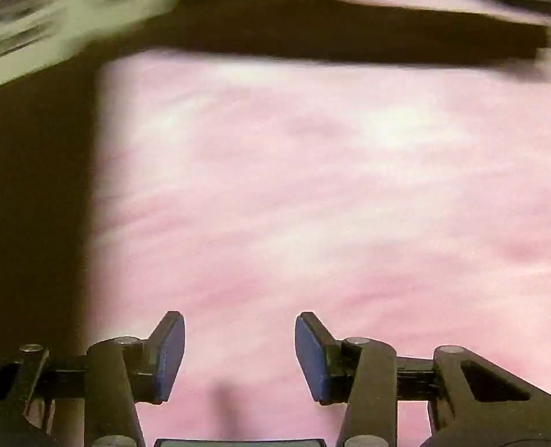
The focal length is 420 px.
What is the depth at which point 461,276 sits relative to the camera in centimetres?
24.3

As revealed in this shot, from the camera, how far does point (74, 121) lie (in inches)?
13.44

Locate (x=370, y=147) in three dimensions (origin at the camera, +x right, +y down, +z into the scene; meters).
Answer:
(0.072, -0.056, 0.308)

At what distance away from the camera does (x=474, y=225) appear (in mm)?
263

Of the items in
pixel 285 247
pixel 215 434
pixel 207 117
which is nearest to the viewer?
pixel 215 434

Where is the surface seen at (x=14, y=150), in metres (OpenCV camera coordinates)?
(-0.236, -0.067, 0.329)

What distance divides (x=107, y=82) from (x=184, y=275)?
22.9 centimetres

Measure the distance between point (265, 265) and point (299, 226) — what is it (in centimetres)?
3.5

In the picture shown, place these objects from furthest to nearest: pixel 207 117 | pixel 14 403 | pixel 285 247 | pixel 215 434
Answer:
pixel 207 117, pixel 285 247, pixel 215 434, pixel 14 403

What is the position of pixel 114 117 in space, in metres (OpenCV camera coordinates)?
(-0.139, -0.093, 0.341)

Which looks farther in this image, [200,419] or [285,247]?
[285,247]

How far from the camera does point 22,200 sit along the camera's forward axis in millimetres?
293

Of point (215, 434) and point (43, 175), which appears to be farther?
point (43, 175)

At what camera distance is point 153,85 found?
364mm

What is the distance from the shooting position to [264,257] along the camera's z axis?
0.263 metres

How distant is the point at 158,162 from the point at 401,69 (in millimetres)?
231

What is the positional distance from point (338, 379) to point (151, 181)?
246 mm

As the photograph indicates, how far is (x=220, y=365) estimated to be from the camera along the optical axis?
224 mm

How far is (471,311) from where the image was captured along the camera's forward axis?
23.0 centimetres

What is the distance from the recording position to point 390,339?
22.6cm

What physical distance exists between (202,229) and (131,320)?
0.076 metres

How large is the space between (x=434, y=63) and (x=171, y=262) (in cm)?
29.1

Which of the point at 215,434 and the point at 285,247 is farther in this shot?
the point at 285,247
